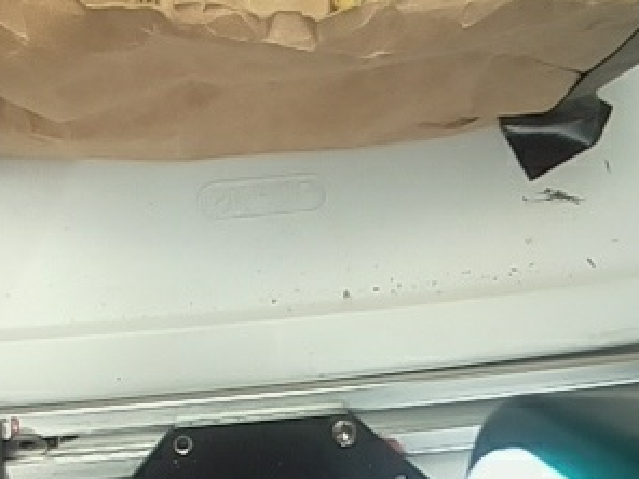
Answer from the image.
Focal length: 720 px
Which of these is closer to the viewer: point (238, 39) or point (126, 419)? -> Point (238, 39)
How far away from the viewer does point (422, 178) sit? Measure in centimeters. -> Roughly 29.5 cm
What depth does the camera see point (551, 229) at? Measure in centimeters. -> Roughly 30.3 cm
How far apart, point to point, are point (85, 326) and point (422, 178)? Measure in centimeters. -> Roughly 14.6 cm
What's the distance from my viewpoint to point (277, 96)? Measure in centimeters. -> Roughly 18.8 cm
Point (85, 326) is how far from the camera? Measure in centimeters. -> Roughly 27.2 cm
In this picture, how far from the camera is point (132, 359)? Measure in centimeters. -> Roughly 27.4 cm
